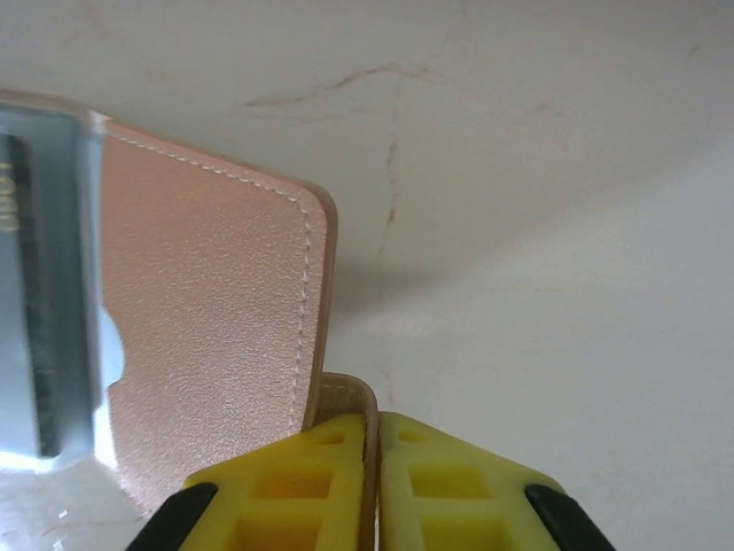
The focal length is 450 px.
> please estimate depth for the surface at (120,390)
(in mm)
106 mm.
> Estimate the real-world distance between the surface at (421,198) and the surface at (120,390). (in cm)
8.7 cm.
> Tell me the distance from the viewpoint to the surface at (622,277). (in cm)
12.6 cm.
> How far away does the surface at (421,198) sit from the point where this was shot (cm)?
11.5 cm.
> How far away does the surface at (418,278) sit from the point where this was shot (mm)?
123 mm.
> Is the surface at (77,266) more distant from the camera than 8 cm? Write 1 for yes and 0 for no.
1
